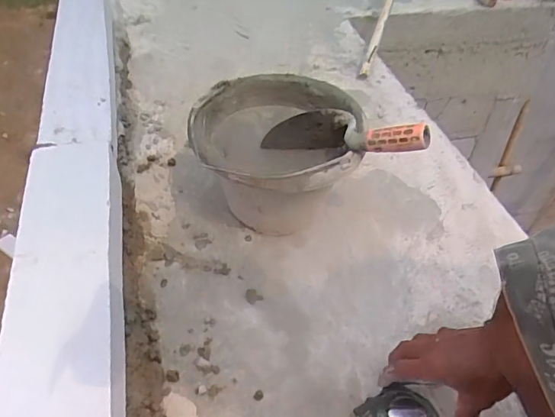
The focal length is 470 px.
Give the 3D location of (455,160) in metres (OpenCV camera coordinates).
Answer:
(0.333, -0.091, 0.885)

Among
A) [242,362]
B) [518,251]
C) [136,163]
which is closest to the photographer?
[518,251]

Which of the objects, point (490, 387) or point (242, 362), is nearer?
point (490, 387)

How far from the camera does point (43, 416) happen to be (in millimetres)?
387

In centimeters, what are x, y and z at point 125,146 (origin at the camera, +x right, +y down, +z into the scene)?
(-26.4, -10.8, 82.2)

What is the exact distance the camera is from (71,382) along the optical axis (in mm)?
408

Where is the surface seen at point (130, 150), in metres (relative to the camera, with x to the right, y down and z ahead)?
(-0.259, -0.102, 0.836)

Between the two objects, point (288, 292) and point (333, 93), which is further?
point (333, 93)

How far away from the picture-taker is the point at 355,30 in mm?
1212

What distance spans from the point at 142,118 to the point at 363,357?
1.952 ft

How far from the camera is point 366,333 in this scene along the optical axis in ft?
2.046

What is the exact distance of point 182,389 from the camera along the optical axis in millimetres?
553

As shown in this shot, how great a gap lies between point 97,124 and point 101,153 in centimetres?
6.9

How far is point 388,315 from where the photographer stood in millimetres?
646

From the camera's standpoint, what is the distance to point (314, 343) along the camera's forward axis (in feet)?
2.002

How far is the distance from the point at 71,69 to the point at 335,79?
53.9 centimetres

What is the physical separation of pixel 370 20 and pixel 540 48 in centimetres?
64.4

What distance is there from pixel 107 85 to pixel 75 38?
0.484 ft

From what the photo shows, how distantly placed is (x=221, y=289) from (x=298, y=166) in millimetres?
218

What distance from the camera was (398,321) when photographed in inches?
25.19

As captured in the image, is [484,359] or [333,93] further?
[333,93]

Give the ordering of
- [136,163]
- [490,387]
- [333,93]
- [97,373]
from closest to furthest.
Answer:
1. [97,373]
2. [490,387]
3. [333,93]
4. [136,163]

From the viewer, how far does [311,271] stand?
681 millimetres
